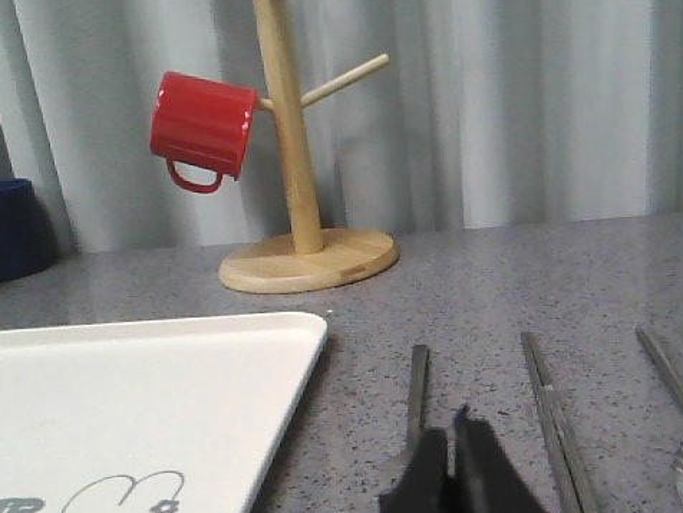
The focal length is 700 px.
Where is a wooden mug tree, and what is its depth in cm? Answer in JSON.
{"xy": [312, 257], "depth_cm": 58.4}
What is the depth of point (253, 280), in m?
0.547
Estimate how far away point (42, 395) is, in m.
0.405
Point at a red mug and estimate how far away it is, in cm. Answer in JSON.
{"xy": [200, 117], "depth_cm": 52.8}
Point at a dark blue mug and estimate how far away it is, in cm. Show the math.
Location: (22, 239)
Opposite edges: (22, 178), (22, 275)
Apparent span = 275 - 178 = 97 px
Physical span ≈ 8.7 cm
Distance = focal length * physical span / apparent span = 700 * 8.7 / 97 = 62.8 cm
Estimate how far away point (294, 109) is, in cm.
55.8
